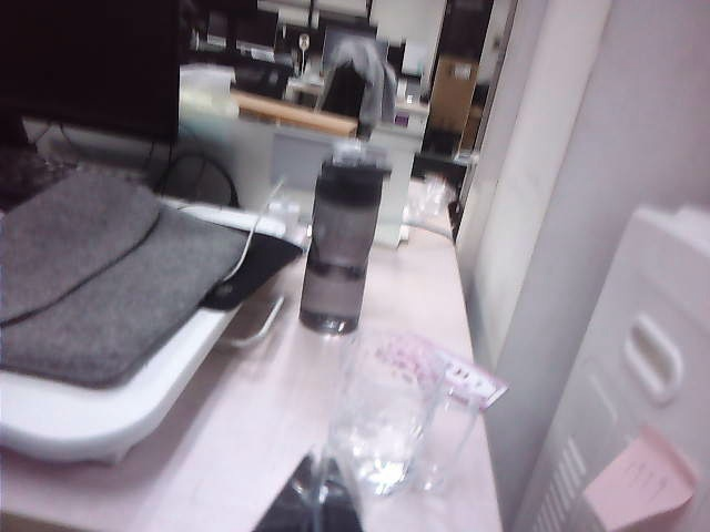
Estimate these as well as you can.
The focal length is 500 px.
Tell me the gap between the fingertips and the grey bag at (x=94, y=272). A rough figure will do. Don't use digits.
Forty-three centimetres

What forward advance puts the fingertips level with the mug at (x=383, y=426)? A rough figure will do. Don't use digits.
Nineteen centimetres

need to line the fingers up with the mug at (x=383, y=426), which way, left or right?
Right

